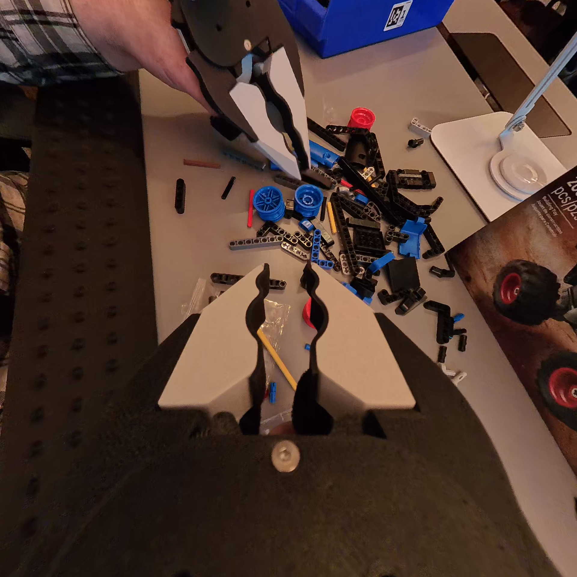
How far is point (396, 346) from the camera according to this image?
0.080 m

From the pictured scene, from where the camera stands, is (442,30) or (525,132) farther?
(442,30)

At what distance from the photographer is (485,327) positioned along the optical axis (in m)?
0.248

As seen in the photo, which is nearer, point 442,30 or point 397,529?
point 397,529

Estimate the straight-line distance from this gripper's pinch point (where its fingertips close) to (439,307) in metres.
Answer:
0.179

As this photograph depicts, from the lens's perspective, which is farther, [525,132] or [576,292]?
[525,132]

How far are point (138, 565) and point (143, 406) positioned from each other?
0.031 meters

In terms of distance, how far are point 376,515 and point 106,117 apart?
14.85 inches

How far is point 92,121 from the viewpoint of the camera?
0.256 metres

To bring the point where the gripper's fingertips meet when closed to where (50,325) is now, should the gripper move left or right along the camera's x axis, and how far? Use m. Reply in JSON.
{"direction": "left", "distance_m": 0.184}

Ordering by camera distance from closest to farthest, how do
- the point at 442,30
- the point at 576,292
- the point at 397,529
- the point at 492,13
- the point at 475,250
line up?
1. the point at 397,529
2. the point at 576,292
3. the point at 475,250
4. the point at 442,30
5. the point at 492,13

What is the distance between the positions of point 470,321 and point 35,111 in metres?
0.499

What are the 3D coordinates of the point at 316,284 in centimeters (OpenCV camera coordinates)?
(1.3, -0.2, 11.5)

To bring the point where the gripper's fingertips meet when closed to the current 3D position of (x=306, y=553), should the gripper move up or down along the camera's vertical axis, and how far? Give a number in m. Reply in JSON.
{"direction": "down", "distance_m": 0.056}

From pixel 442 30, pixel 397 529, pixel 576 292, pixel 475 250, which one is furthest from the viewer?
pixel 442 30

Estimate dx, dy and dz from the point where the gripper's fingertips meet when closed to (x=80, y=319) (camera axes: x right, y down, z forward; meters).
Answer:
(-0.165, 0.040, 0.038)

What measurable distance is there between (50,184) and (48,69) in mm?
117

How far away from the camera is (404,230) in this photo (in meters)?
0.274

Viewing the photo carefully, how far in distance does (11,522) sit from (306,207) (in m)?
0.312

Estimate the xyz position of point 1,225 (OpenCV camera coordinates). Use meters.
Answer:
(-0.264, -0.058, 0.223)

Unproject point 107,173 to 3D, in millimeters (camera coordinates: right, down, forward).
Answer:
(-178, -113, 238)

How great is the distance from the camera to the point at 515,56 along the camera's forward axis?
0.429m

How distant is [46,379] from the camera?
175 millimetres

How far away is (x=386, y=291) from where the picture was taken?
0.795 feet

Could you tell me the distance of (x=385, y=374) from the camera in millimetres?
71

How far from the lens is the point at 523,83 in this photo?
404 millimetres

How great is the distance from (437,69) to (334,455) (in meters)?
0.565
